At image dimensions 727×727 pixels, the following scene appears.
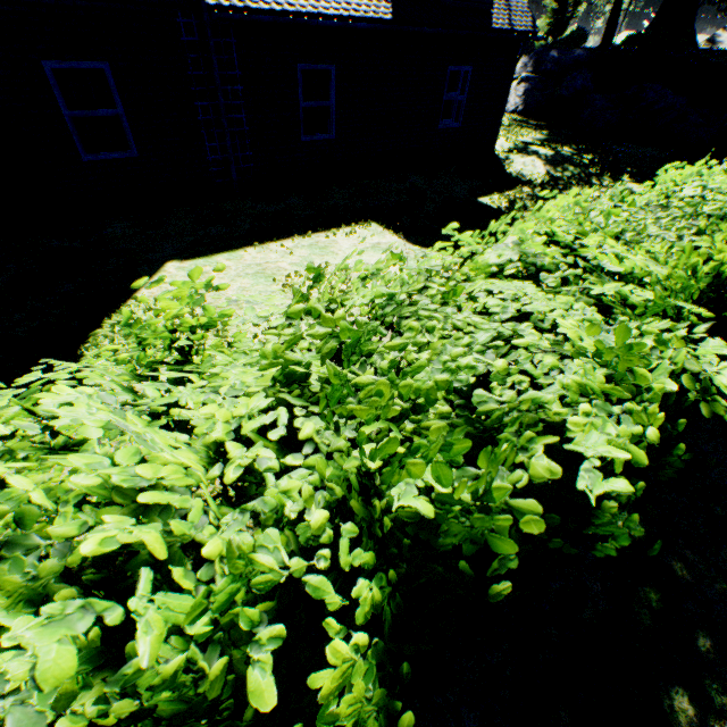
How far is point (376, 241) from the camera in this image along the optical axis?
312 inches

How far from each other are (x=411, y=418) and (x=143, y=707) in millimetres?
1139

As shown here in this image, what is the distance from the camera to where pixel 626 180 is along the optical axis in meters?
12.0

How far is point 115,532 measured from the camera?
0.92m

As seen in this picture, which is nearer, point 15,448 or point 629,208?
point 15,448

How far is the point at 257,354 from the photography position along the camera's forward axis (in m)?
1.90

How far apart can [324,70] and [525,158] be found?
7583 mm

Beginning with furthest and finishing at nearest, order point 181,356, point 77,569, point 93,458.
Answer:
point 77,569
point 181,356
point 93,458

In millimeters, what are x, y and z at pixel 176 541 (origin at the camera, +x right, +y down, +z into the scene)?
(-622, 592, 1210)

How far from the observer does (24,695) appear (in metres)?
0.91

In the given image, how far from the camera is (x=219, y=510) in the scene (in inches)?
51.3

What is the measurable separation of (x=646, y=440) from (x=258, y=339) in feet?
15.3

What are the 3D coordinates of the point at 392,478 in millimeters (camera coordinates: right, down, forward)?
(101, 401, 1266)

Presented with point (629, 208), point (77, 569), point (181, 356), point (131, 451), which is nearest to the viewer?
point (131, 451)

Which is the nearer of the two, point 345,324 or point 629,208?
point 345,324

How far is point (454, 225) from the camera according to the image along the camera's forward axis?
2701mm

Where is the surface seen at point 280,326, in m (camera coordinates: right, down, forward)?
(-0.51, -0.23, 2.24)

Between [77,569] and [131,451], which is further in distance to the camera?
[77,569]

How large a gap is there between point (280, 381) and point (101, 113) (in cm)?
903

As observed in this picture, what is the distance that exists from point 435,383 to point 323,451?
550 mm

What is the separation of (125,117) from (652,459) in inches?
399

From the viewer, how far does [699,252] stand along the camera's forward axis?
2.33m

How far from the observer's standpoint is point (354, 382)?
153 cm
